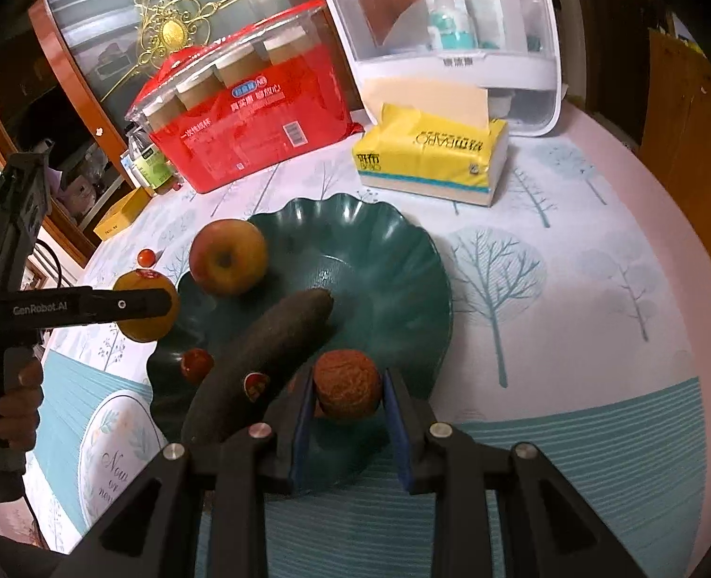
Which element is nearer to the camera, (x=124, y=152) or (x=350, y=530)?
(x=350, y=530)

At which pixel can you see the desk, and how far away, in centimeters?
(584, 306), 15.0 centimeters

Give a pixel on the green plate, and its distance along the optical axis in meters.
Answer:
[395, 240], 0.207 meters

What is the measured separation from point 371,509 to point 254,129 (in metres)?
0.431

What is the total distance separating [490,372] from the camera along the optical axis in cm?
15.0

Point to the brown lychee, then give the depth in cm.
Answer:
[346, 384], 10.5 cm

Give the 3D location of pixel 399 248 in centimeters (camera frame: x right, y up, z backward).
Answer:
(3.1, 2.9, -20.1)

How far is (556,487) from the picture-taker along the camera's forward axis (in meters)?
0.046

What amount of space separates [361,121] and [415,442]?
45.9cm

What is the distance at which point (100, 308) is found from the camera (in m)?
0.114

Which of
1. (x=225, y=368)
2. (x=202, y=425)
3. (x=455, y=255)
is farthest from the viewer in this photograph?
(x=455, y=255)

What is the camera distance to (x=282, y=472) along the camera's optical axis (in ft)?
0.201

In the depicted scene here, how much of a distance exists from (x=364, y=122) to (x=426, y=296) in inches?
14.14

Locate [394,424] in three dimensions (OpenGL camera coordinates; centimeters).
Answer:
(1.3, -4.4, -8.6)

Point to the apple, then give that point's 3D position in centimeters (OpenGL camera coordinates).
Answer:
(228, 257), at (-9.5, 2.4, -20.2)

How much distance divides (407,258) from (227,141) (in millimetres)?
329

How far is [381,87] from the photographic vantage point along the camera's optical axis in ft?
0.807

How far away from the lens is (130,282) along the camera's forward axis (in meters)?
0.157

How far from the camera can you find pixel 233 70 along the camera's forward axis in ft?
0.877

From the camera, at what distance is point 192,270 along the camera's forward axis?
202mm
